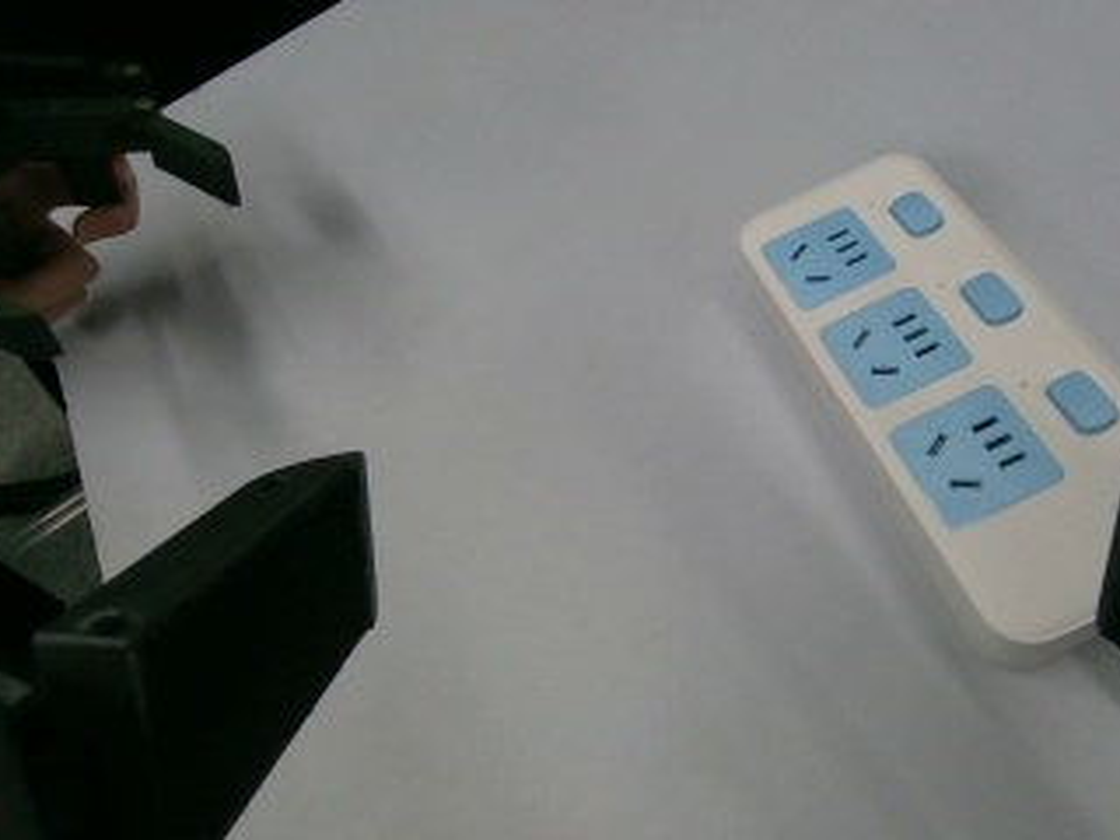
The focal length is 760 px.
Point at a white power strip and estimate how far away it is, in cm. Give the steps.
Location: (999, 421)
Opposite edges: (868, 462), (1081, 327)
Size in pixels = √((1081 − 868)² + (462 − 327)²) = 252 px
Real size ≈ 7.2 cm
Depth = focal length × real size ÷ size in pixels = 760 × 7.2 ÷ 252 = 21.7 cm
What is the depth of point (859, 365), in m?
0.23
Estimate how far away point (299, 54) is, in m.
0.48
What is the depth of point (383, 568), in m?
0.27
